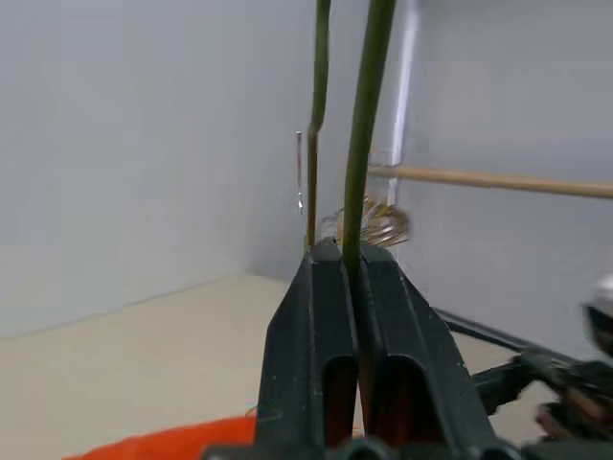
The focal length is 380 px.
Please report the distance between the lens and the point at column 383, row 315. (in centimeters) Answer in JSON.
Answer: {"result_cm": 6.6}
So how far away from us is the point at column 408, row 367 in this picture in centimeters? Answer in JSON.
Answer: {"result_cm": 6.1}
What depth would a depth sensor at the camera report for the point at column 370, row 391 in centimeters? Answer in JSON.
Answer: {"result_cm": 6.6}
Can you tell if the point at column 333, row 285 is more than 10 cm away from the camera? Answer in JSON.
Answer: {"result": false}
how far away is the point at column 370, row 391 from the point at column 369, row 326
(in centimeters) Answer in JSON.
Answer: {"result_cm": 1.1}
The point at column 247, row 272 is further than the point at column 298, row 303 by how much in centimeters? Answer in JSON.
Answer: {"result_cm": 82.3}
